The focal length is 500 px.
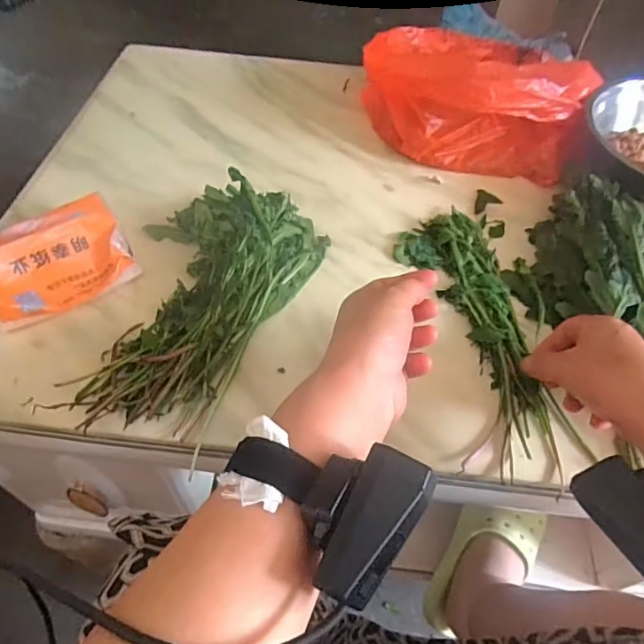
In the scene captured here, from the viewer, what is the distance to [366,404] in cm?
27.7

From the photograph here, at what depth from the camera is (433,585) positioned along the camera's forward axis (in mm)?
674

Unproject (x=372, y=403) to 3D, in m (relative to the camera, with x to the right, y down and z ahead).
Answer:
(0.028, 0.045, 0.279)

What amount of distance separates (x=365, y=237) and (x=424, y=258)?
0.238 ft

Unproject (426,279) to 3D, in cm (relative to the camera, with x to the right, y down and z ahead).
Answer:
(7.9, -3.2, 37.8)

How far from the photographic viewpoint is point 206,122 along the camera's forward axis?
66.0cm

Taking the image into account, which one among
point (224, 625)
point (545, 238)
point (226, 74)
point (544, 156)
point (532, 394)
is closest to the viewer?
point (224, 625)

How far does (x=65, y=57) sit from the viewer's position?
1.685m

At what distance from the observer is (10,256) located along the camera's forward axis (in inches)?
17.19

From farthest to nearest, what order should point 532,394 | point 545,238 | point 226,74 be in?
1. point 226,74
2. point 545,238
3. point 532,394

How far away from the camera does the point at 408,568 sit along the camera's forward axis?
2.391 feet

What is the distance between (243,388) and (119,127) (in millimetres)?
422

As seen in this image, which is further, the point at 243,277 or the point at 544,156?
the point at 544,156

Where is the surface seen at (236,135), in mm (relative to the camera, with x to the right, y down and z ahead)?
(-111, -242, 646)

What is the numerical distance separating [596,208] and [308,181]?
1.034 ft

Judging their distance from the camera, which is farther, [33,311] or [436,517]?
[436,517]

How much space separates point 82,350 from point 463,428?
0.344 m

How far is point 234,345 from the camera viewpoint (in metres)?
0.443

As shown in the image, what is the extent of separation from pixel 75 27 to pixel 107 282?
1723 mm

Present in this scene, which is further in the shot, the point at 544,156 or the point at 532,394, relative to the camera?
the point at 544,156

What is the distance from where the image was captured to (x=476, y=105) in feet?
1.839

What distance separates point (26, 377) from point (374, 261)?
345 millimetres

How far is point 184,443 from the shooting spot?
39.7cm
